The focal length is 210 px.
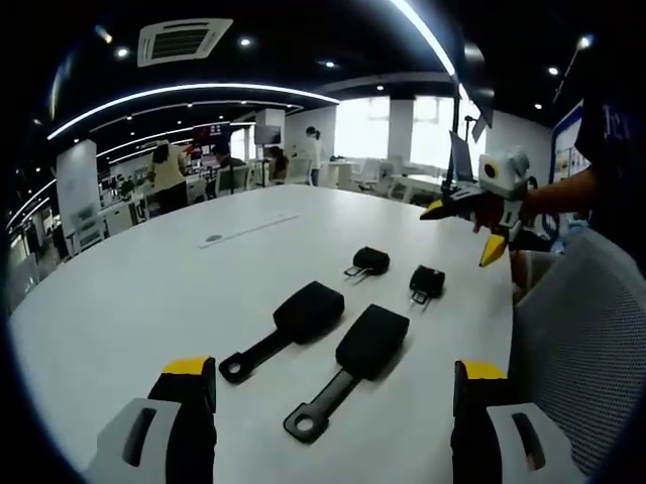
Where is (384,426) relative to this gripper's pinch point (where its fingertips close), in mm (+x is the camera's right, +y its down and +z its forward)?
(40, 80, 16)

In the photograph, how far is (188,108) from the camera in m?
3.411

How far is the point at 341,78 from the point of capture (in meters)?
3.235

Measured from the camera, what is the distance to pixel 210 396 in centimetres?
6.8

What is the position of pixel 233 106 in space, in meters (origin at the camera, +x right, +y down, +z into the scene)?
(-2.534, -3.974, 4.107)

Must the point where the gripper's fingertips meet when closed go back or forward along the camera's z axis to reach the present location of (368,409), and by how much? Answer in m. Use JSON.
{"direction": "forward", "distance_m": 0.032}

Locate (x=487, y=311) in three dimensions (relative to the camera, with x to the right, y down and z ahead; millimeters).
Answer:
(229, 78, 246)

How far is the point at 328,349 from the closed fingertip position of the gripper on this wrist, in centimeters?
10.2

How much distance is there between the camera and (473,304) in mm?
262

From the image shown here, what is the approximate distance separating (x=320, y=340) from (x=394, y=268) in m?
0.193

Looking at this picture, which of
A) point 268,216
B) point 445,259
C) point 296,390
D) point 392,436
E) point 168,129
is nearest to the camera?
point 392,436

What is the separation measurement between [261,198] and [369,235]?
0.558 metres

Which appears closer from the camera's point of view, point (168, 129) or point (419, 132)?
point (419, 132)

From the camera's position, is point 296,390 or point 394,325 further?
point 394,325

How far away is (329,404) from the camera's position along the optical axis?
15.0cm

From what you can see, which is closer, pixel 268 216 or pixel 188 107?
pixel 268 216

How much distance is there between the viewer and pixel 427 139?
314.4cm

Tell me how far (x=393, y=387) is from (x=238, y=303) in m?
0.219

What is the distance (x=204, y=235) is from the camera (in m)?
0.485

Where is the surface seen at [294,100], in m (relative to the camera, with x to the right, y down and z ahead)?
(-0.925, -4.008, 4.276)

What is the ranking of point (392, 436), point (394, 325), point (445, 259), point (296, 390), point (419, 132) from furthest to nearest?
point (419, 132) → point (445, 259) → point (394, 325) → point (296, 390) → point (392, 436)

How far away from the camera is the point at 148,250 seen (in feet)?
1.351

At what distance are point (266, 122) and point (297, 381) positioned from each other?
241.06 inches

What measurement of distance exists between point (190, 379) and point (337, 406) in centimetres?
13.3

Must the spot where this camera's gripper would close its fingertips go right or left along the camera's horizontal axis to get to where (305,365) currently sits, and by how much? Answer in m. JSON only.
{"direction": "left", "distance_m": 0.028}

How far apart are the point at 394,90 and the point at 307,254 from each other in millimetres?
4534

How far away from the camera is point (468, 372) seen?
0.239 feet
